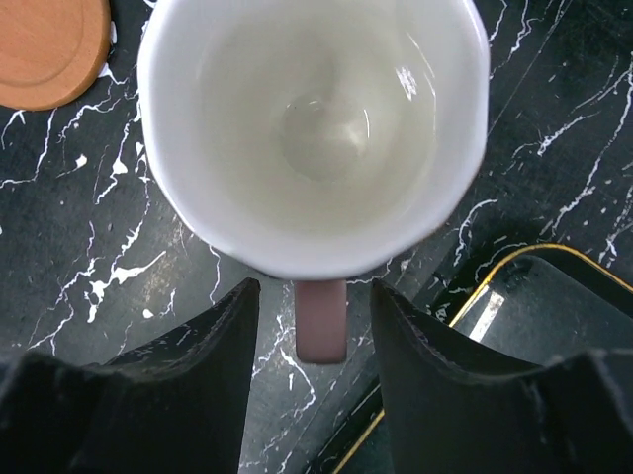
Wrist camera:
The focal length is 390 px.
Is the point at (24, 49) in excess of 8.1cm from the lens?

Yes

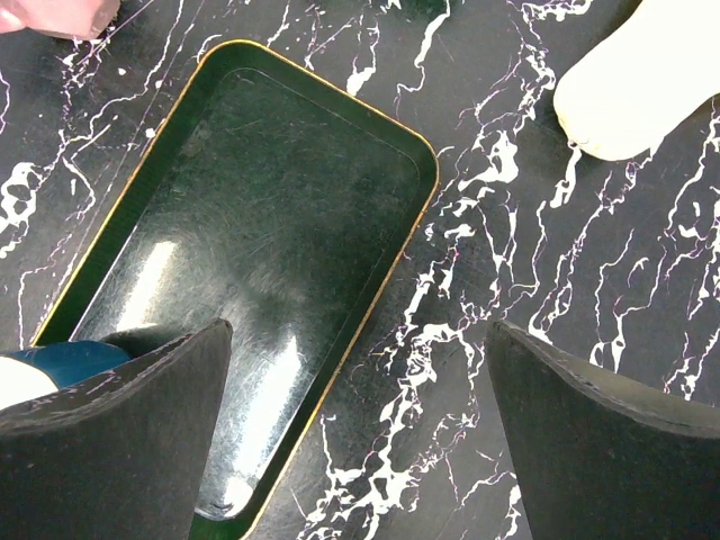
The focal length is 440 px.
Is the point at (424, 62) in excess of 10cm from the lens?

Yes

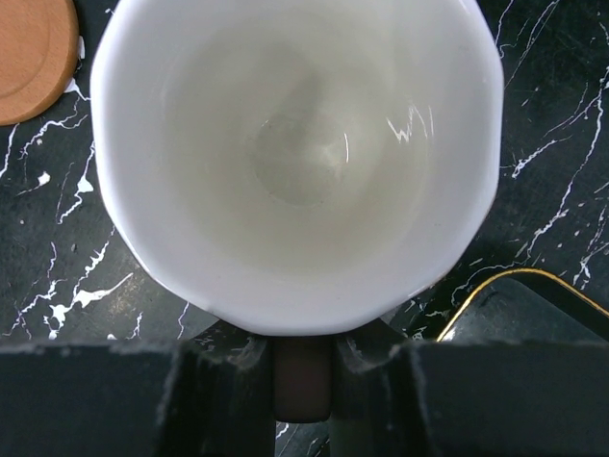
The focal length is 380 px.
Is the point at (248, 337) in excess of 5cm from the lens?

Yes

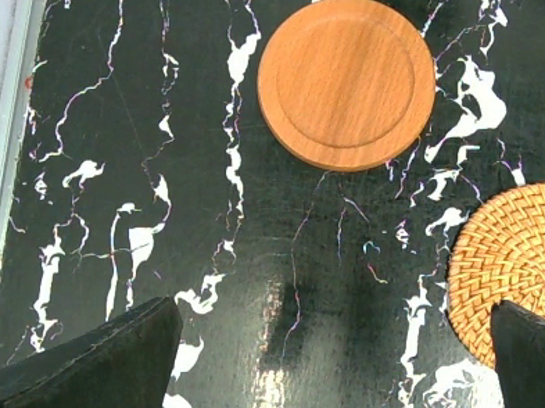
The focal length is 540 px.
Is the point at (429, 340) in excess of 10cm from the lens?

Yes

